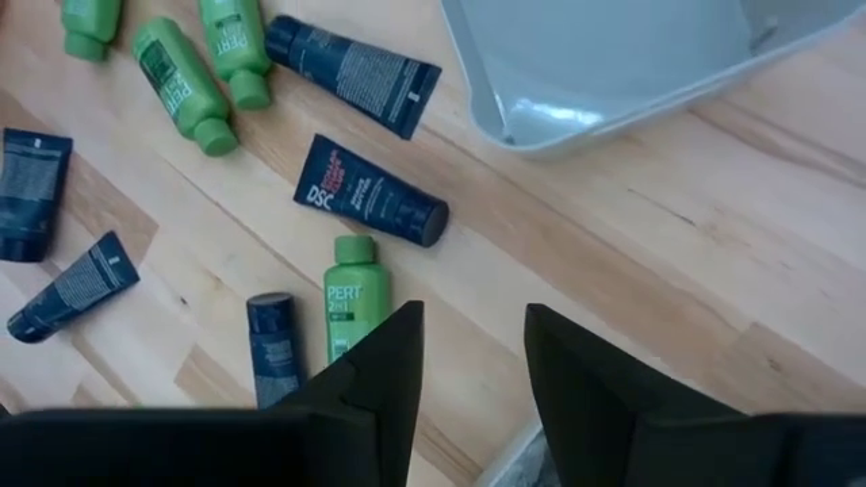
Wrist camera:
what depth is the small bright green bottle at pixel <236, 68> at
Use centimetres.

27.6

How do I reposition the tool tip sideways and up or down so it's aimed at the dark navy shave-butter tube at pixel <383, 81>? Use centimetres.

4.1 left / 5.7 up

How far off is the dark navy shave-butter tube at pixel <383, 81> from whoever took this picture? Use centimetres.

25.9

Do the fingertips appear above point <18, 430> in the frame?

yes

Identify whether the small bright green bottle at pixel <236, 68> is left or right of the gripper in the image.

left

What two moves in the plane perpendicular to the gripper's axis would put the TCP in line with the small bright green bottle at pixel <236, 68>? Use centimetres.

13.6 left / 6.5 up

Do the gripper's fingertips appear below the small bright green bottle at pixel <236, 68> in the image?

yes

